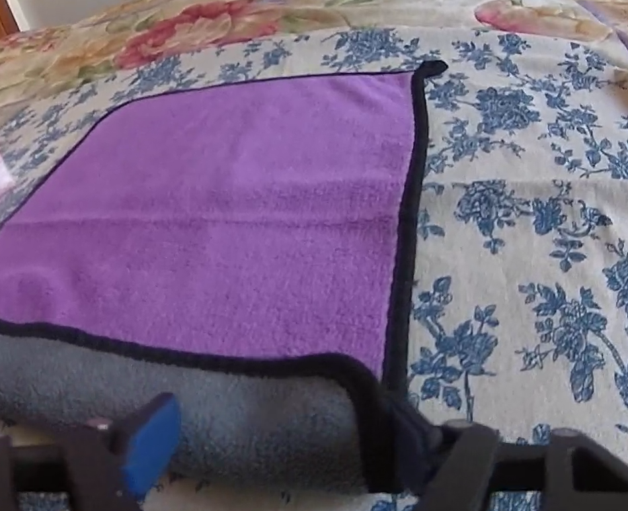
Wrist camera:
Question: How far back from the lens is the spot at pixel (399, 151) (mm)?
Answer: 280 millimeters

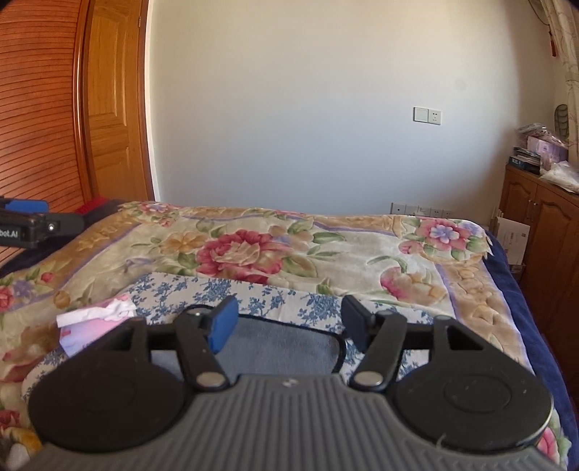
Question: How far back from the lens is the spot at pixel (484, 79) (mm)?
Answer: 1069 millimeters

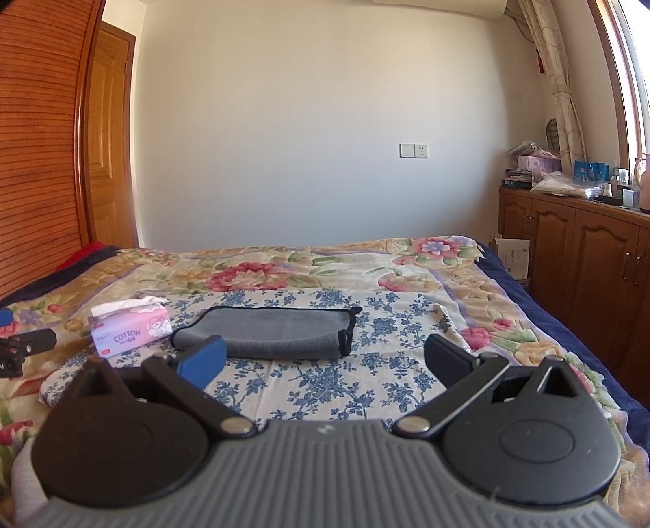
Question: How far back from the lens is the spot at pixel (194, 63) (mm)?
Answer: 1550 millimeters

